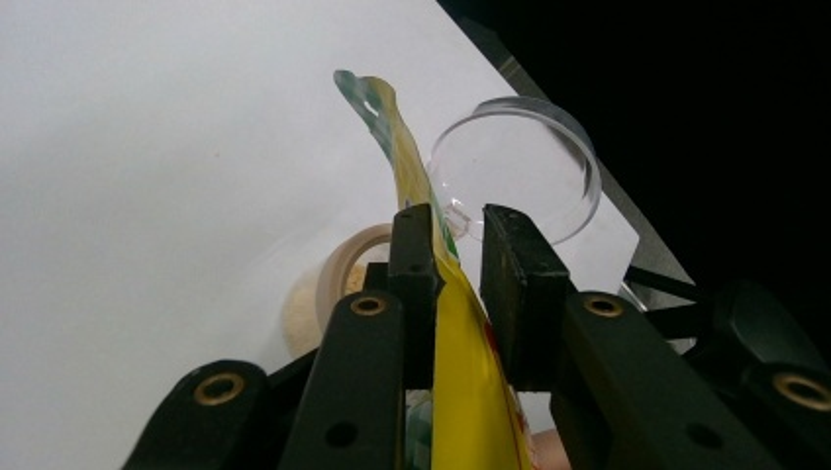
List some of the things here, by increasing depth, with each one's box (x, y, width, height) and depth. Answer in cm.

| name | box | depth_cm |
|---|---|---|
| clear plastic lid | [427, 96, 175, 149] | 19.4 |
| beige tape roll | [316, 223, 76, 108] | 20.3 |

